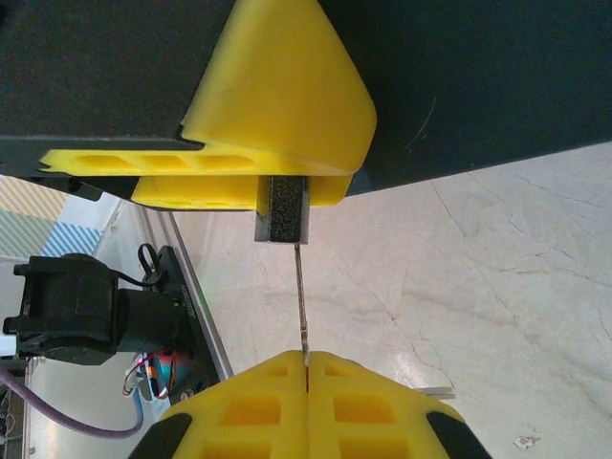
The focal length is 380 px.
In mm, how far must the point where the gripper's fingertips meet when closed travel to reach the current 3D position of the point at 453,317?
145

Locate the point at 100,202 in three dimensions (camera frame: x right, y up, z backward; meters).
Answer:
(-0.335, 0.048, -0.623)

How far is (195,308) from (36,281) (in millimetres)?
144

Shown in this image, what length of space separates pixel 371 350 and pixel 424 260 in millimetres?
67

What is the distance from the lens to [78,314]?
30.7 cm

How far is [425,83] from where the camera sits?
7.5cm

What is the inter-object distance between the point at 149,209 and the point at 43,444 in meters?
0.458

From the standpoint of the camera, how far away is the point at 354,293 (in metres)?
0.260

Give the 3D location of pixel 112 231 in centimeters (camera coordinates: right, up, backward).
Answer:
(-31.8, -0.2, -62.7)

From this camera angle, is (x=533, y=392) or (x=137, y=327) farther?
(x=137, y=327)

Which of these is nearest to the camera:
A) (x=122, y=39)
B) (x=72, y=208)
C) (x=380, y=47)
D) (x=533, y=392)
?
(x=122, y=39)

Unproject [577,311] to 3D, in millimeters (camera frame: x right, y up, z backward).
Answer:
(127, -37, -172)

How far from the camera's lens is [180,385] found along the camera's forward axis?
37.1 centimetres

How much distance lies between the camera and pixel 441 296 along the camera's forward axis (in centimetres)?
21.7

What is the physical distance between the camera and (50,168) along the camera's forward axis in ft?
0.236

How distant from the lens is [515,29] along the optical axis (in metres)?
0.061

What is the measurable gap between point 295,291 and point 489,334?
0.148 m

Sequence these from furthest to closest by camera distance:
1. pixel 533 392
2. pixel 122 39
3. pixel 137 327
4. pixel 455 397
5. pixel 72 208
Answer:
pixel 72 208, pixel 137 327, pixel 455 397, pixel 533 392, pixel 122 39

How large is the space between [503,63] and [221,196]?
0.074 meters

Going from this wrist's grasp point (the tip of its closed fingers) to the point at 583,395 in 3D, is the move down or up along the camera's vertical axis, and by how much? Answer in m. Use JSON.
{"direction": "down", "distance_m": 0.037}

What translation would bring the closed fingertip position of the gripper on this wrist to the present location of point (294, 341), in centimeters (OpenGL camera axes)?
(-0.7, -5.0, -19.7)

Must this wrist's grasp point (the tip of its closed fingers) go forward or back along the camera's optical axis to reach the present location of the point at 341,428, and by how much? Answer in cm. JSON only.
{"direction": "back", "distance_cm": 3.4}

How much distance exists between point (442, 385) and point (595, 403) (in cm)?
6.8

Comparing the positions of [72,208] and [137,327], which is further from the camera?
[72,208]

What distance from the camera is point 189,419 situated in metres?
0.062

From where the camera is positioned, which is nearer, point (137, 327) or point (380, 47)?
point (380, 47)

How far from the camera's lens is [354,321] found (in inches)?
10.04
